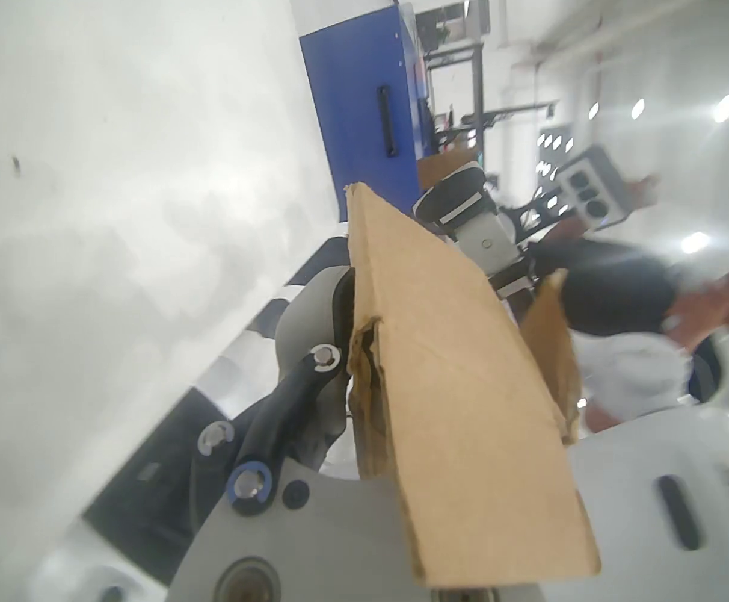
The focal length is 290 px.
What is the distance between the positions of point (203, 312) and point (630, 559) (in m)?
0.48

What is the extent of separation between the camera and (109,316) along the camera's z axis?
8.15 inches

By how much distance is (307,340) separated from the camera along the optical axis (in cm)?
10.1

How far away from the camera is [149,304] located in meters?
0.24

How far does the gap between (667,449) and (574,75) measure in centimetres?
826.6

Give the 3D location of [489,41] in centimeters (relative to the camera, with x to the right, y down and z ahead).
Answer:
(256.5, -531.2, 551.9)

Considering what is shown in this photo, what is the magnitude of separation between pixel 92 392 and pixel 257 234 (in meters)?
0.25

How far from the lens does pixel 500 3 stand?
16.114 ft

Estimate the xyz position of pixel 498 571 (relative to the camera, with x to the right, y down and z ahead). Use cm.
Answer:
(2.4, 4.8, 4.8)

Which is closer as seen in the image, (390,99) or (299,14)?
(390,99)

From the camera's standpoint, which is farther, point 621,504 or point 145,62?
point 621,504

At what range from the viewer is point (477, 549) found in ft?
0.17

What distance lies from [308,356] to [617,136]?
24.897 ft

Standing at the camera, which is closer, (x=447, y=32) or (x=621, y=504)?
(x=621, y=504)

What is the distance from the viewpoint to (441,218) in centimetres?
24.2

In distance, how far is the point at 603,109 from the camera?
5.36 m

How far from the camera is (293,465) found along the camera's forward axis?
0.213 ft

